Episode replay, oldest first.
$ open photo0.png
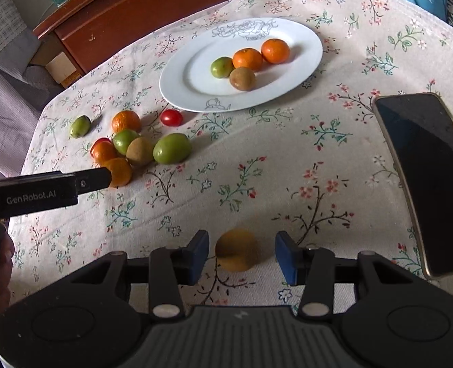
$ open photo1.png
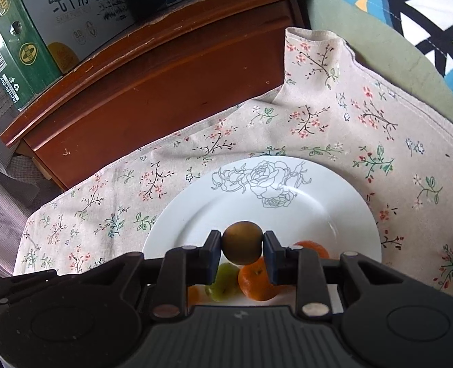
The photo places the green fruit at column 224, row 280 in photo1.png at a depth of 6.9 inches.
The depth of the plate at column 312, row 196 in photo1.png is 8.2 inches.
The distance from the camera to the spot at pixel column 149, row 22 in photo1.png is 9.0 inches.
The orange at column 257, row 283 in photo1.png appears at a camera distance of 6.3 inches.
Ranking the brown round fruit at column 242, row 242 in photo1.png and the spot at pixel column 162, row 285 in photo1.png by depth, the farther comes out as the brown round fruit at column 242, row 242 in photo1.png.
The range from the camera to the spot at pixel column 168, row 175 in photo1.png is 11.8 inches.
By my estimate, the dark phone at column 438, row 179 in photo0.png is 5.5 inches from the camera.
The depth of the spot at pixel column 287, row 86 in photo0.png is 9.0 inches.
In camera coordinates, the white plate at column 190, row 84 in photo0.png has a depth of 11.3 inches.
